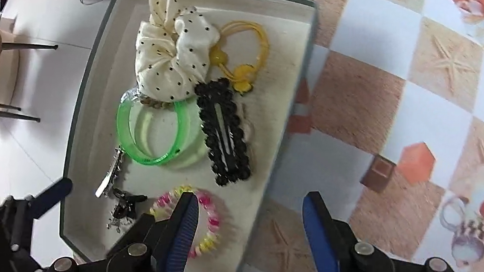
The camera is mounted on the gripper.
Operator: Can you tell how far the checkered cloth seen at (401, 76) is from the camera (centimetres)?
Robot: Approximately 17.4 cm.
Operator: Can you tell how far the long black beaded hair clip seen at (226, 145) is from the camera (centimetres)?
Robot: Approximately 19.3 cm.
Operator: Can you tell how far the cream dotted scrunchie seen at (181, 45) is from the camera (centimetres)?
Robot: Approximately 17.9 cm.
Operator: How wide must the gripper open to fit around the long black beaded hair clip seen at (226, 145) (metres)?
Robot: It's about 0.027 m across.
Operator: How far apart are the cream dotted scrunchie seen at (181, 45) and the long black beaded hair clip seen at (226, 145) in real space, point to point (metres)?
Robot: I get 0.080 m.
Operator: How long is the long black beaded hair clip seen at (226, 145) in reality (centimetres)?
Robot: Approximately 7.7 cm.
